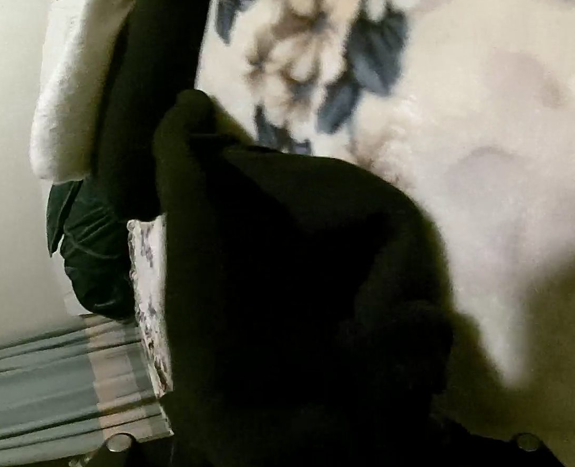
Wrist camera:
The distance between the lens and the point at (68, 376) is 56.0in.
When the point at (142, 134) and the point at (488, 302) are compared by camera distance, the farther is the point at (142, 134).
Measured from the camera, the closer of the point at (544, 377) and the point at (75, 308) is the point at (544, 377).
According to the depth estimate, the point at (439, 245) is 3.6in from the camera.
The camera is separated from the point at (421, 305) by 3.3in.
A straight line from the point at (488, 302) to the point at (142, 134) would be 12.0in long.
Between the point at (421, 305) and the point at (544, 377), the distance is 1.7in.
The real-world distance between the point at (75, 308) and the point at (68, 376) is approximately 19.3in.
